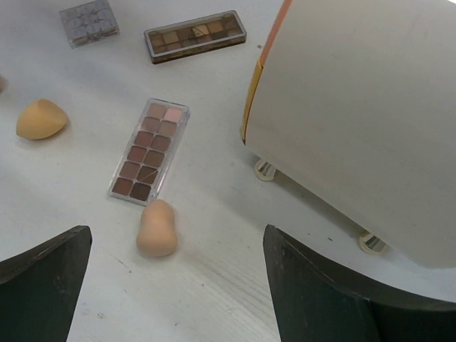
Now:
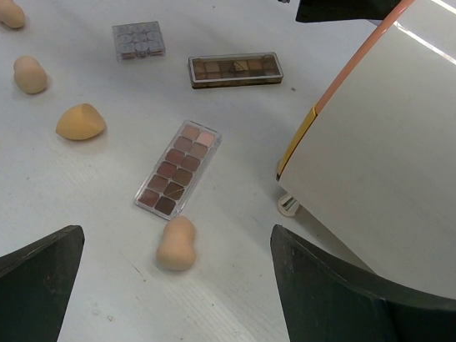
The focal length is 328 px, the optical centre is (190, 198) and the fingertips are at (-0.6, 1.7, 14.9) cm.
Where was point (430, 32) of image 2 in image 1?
out of view
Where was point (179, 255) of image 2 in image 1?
[161, 241]
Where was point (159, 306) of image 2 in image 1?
[149, 295]
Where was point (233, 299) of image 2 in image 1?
[223, 275]
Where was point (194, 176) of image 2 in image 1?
[166, 156]
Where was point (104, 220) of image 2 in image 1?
[80, 217]
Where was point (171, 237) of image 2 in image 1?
[150, 223]
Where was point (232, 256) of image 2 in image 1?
[216, 232]
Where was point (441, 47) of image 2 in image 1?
out of view
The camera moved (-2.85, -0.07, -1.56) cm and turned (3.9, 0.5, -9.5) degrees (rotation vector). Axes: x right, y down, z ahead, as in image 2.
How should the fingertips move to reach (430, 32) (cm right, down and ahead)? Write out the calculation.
In image 1: out of view, so can't triangulate
Depth: about 15.8 cm
Right of the camera: about 11.7 cm
Down from the camera: about -8.1 cm
From the fingertips = (right, down, depth) - fingertips = (11.7, -8.1, 15.8) - (-0.6, 1.7, 14.9) = (12.3, -9.8, 0.9) cm
Is that point where the fingertips would close? no
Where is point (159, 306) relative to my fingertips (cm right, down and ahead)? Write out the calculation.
In image 1: (149, 295)
Lens distortion: small
Without the rotation = (149, 295) rotated by (-3.9, -0.5, 9.5) degrees = (127, 311)
Disparity in x = 127 - 159 = -32 px
Pixels from centre = 127 - 190 = -63 px
Depth = (focal length * move right - pixels from centre * move ahead) / disparity = (328 * (-2.85) - (-63) * (-1.56)) / (-32) = (-934.8 - 98.28) / (-32) = -1033.08 / (-32) = 32.3 cm
Right of the camera = (x - centre x) * depth / focal length = (159 - 190) * 32.3 / 328 = -3.1 cm
Down from the camera = (y - centre y) * depth / focal length = (306 - 198) * 32.3 / 328 = 10.6 cm
From the fingertips = (right, down, depth) - fingertips = (-3.1, 10.6, 32.3) - (-0.6, 1.7, 14.9) = (-2.5, 8.9, 17.4) cm
Is that point where the fingertips would close? no
